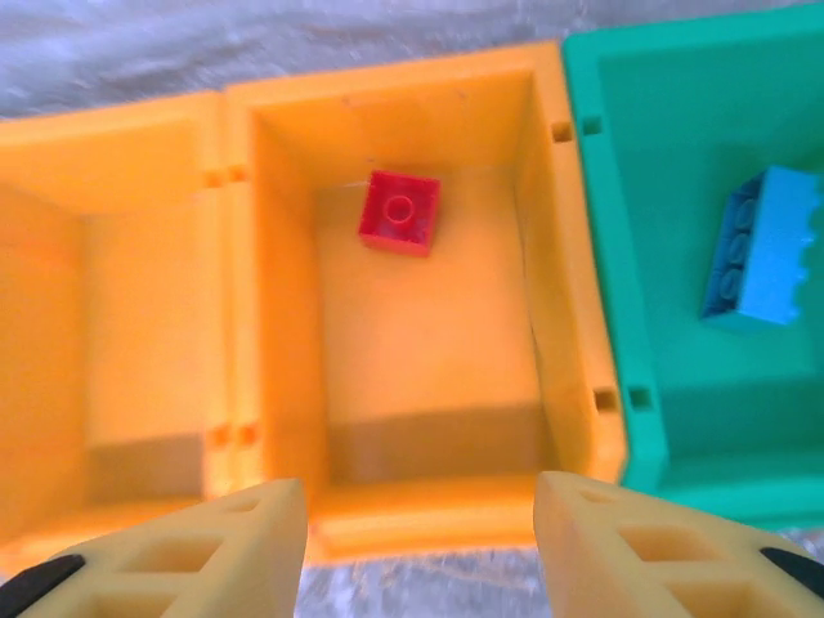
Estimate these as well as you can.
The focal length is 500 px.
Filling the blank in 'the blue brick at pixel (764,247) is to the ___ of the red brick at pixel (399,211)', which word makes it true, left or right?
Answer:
Right.
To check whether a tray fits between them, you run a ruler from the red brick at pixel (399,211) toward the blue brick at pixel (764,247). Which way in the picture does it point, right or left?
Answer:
Right.
